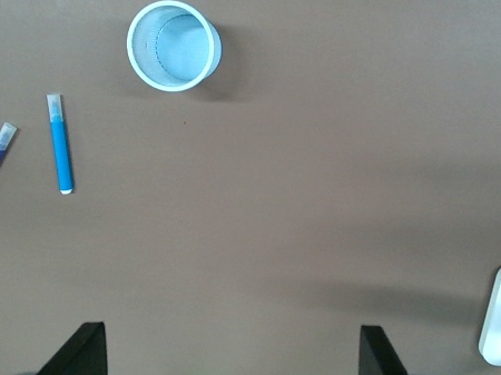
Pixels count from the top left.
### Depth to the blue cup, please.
0.527 m

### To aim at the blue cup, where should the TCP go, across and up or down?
Left: 0.100 m, then up: 0.182 m

